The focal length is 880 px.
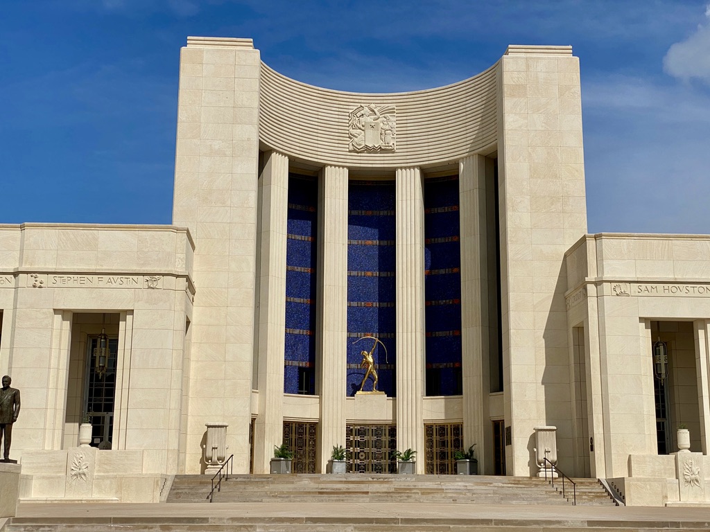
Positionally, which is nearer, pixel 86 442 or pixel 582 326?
pixel 86 442

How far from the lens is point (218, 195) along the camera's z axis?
3145cm

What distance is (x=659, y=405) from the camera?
98.8ft

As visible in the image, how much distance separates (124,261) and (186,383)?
4.69 meters

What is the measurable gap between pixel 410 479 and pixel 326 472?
8.29 m

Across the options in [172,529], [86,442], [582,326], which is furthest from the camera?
[582,326]

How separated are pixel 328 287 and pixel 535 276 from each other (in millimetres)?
8298

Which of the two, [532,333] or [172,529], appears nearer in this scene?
[172,529]

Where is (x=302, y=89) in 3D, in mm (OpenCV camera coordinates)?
(-2103, -7117, 35500)

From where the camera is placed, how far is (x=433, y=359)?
35344mm

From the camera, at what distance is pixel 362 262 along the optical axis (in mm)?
36469

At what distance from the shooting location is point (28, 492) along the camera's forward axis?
2345 centimetres

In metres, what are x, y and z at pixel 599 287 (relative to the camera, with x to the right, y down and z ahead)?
(7.62, 0.66, 27.56)

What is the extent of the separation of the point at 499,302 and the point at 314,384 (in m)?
7.95

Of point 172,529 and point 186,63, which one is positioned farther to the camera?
point 186,63

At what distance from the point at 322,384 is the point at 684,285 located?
1387 centimetres

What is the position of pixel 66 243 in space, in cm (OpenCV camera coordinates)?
(-898, -70, 2748)

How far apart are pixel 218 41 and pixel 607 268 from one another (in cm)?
1636

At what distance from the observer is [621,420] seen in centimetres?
2673

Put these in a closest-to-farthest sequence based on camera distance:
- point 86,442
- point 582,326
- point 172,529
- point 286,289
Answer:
point 172,529, point 86,442, point 582,326, point 286,289

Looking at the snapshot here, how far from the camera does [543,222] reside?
3144cm

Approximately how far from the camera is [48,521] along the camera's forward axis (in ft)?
50.2

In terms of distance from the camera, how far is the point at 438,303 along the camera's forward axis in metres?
35.7
